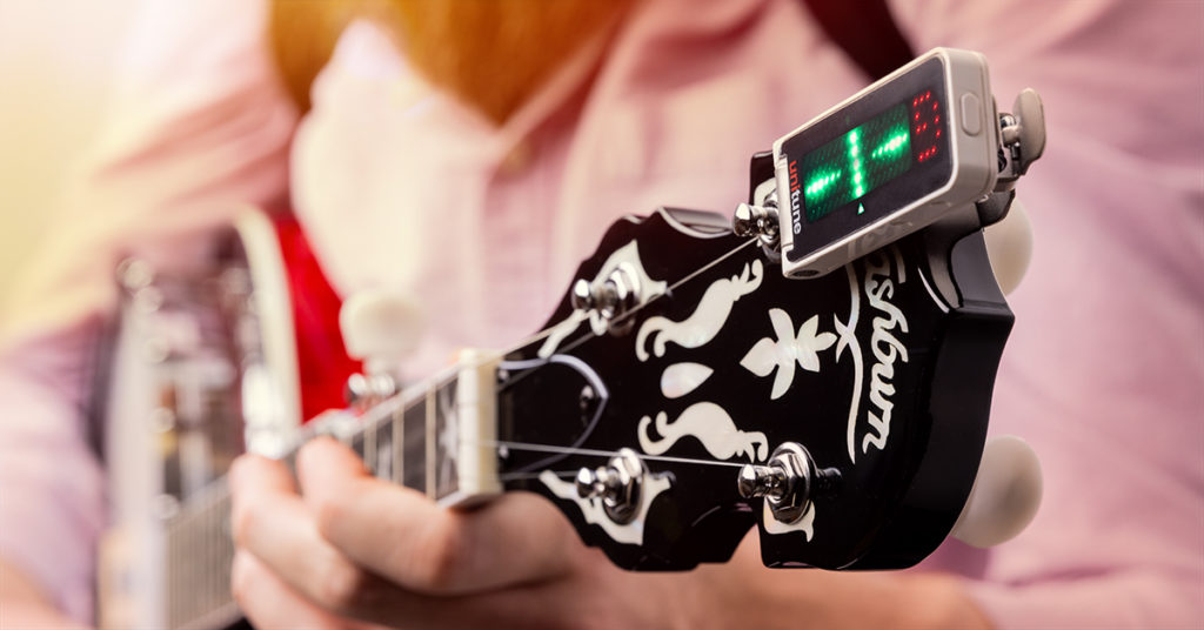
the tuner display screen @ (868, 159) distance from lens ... 25.3 centimetres
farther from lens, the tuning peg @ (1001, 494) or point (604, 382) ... point (604, 382)
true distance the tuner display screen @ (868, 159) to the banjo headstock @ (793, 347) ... 4.2 centimetres
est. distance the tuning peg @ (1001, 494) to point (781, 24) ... 16.1 centimetres
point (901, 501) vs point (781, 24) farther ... point (781, 24)
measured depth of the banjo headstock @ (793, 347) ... 28.1 centimetres
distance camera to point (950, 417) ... 25.1 centimetres
